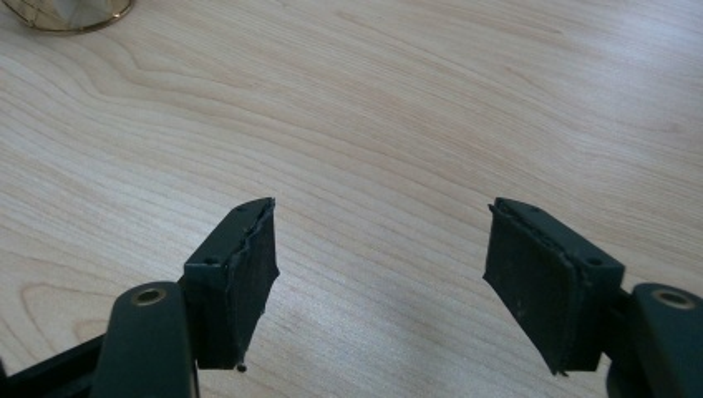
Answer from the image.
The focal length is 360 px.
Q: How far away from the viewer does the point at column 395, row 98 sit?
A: 7.9 in.
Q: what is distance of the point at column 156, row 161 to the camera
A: 6.7 in.
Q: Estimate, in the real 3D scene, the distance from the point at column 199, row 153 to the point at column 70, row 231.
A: 2.4 in.
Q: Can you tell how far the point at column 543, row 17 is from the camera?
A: 9.9 in.
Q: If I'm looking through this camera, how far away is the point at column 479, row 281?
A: 5.7 in.
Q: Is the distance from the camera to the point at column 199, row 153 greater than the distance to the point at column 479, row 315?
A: Yes.
